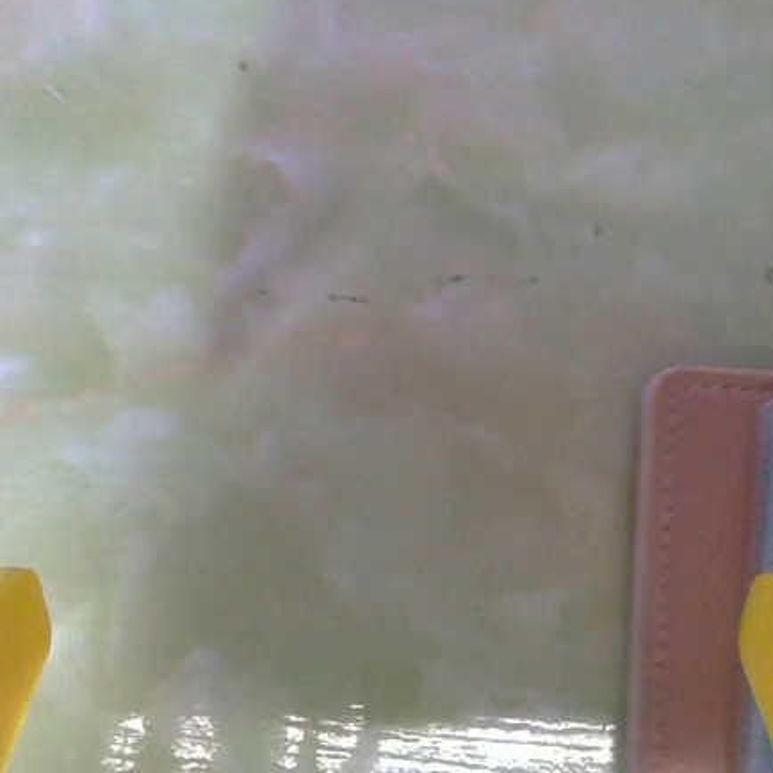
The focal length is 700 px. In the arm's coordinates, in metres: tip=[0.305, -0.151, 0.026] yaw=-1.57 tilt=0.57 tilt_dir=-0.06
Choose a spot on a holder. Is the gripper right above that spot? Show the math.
Holder: at (697, 560)
Where the gripper would land: (389, 542)
Gap right in the picture ≈ 0.049 m
Gap up in the picture ≈ -0.003 m
Picture right, in the arm's axes = (cos(yaw), sin(yaw)) = (cos(-1.57), sin(-1.57)) = (0.001, -1.000)
Picture up, in the arm's axes = (-sin(yaw), cos(yaw)) = (1.000, 0.001)
Move = gap right · picture right + gap up · picture up = 0.049 · (0.001, -1.000) + (-0.003) · (1.000, 0.001) = (-0.003, -0.049) m
Target = tip + move = (0.305, -0.151) + (-0.003, -0.049) = (0.302, -0.200) m
Distance to move = √((-0.003)² + (-0.049)²) = 0.049 m
Lined up (within 0.02 m)? 0.049 ≥ 0.02, so no
